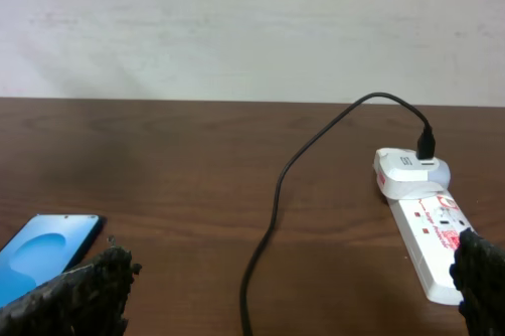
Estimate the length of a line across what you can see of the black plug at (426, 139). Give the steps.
Physical size ≈ 3.4 cm
Opposite edges: (426, 127), (426, 159)
Apparent size = 159 - 127 = 32 px
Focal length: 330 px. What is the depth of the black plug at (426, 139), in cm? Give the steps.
Depth = focal length · physical size / apparent size = 330 · 3.4 / 32 = 35.1 cm
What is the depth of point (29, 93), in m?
0.624
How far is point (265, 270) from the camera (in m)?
0.295
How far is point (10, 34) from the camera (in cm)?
56.7
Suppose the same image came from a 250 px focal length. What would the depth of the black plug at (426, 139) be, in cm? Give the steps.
Depth = focal length · physical size / apparent size = 250 · 3.4 / 32 = 26.6 cm
